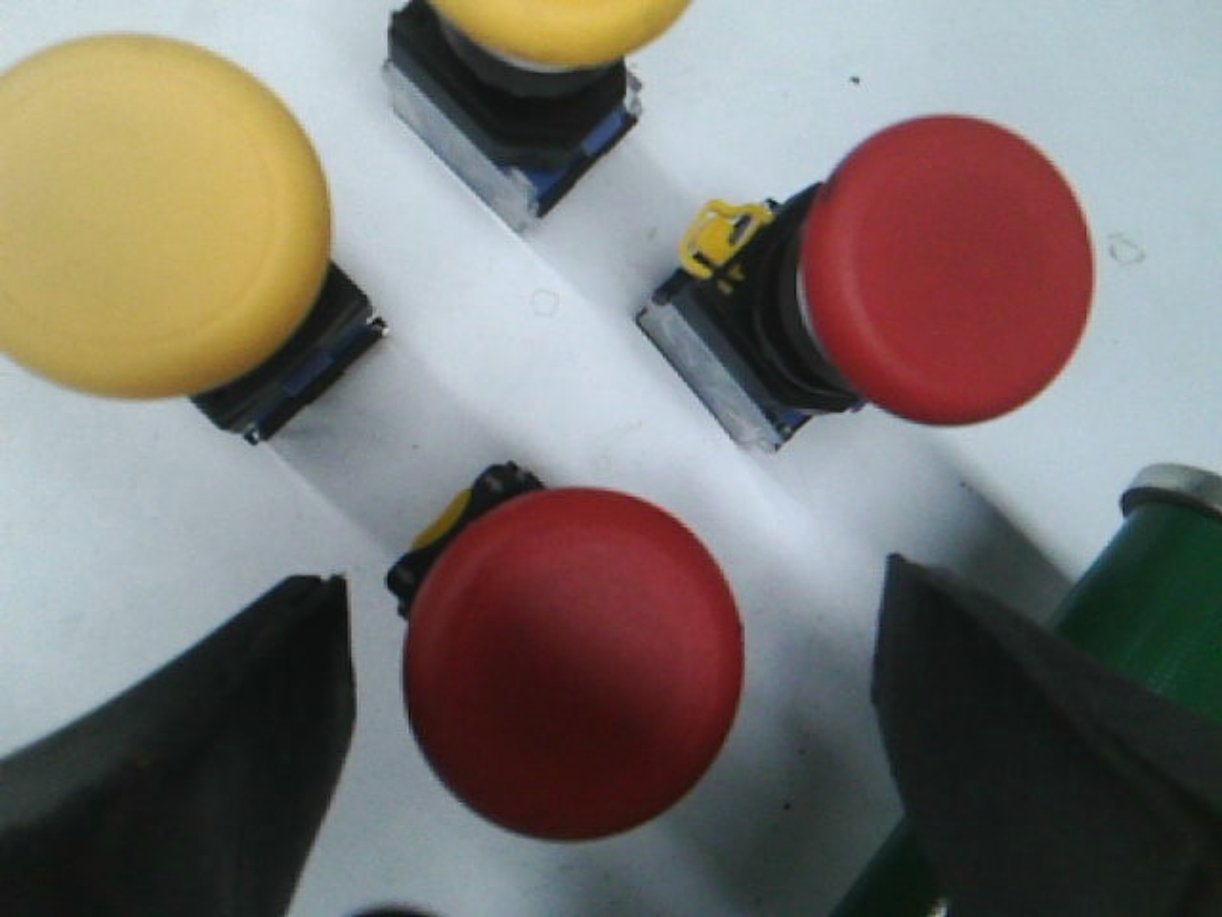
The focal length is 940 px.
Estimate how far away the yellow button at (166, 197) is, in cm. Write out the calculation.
Real size ≈ 3.7 cm
Endpoints: (166, 39), (166, 396)
Apparent size = 396 - 39 = 357 px
Distance from the camera = focal length * real size / apparent size = 940 * 3.7 / 357 = 9.7 cm
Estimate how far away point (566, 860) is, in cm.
17.8
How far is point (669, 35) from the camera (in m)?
0.190
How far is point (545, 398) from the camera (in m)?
0.181
